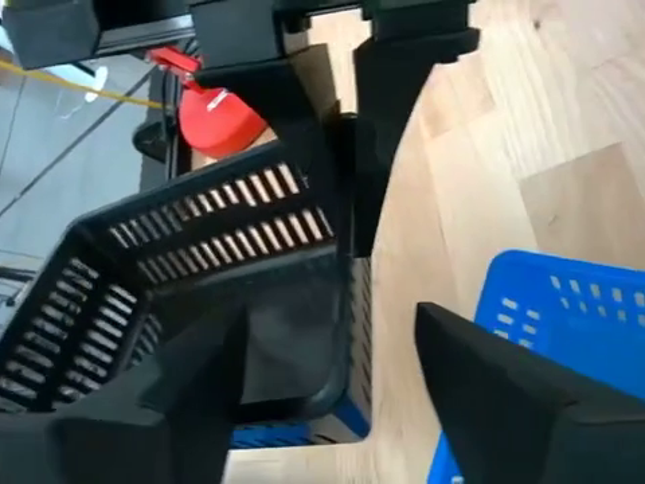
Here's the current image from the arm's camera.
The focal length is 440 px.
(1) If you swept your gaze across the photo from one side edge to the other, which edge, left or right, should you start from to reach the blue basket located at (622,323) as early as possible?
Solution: right
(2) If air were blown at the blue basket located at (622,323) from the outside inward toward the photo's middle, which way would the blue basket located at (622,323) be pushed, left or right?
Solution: left
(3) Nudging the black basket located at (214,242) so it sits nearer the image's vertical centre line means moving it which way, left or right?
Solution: right
